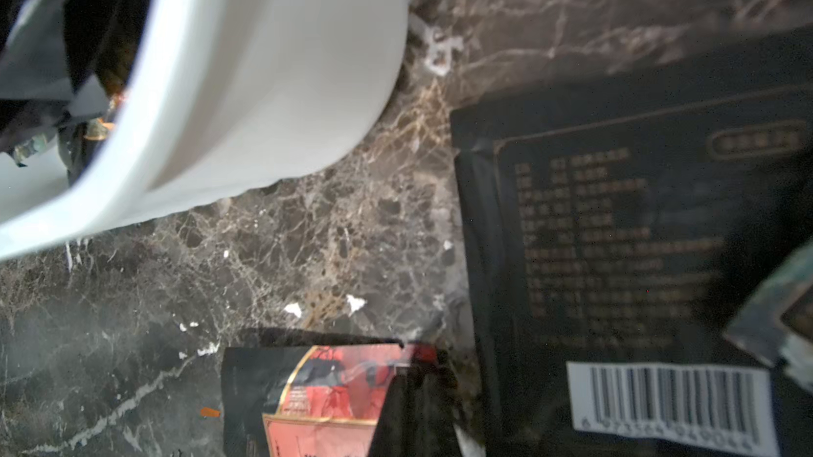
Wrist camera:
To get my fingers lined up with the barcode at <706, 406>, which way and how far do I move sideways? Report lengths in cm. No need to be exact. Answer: 6 cm right.
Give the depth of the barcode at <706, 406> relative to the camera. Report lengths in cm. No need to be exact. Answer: 7 cm.
